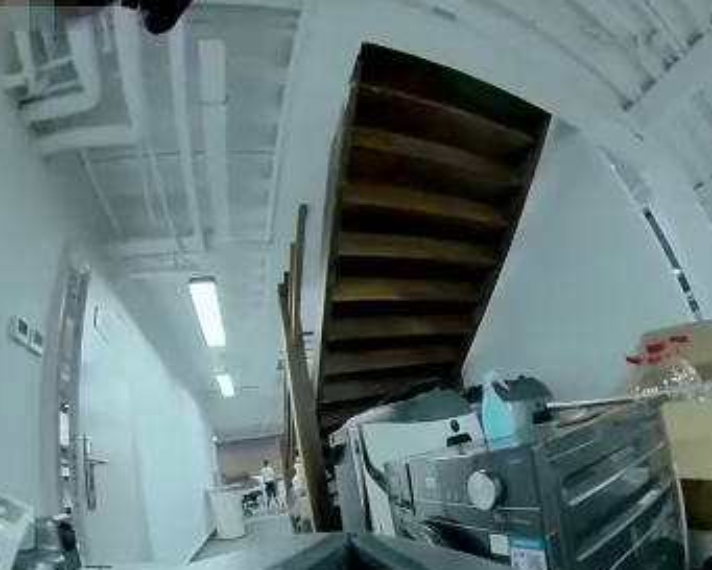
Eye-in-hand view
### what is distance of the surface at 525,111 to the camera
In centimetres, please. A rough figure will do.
It's roughly 185 centimetres from the lens.

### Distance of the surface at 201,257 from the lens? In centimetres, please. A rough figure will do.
214 centimetres, roughly.

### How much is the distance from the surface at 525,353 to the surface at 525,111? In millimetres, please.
~1567 millimetres

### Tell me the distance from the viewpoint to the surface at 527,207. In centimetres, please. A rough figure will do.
The depth is 203 centimetres.

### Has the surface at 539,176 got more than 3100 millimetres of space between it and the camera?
No.

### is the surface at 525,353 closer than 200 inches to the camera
Yes.

